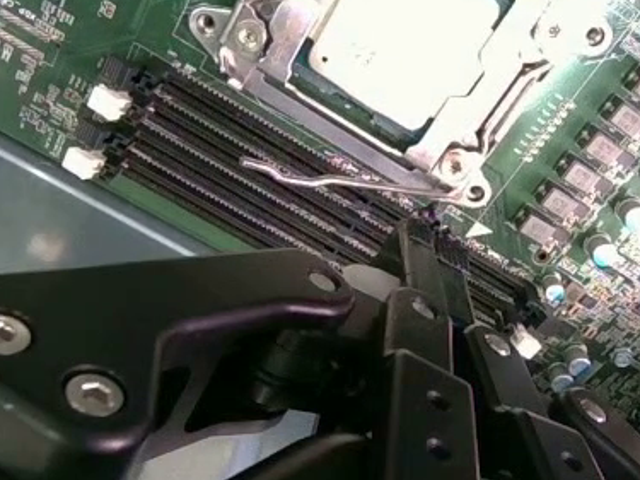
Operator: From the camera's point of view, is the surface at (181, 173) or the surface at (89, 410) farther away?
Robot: The surface at (181, 173).
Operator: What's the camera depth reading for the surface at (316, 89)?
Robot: 202mm.
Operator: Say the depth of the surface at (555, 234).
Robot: 216mm.
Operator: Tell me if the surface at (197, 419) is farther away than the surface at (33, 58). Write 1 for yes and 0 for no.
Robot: 0
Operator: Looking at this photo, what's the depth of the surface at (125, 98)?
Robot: 194mm.
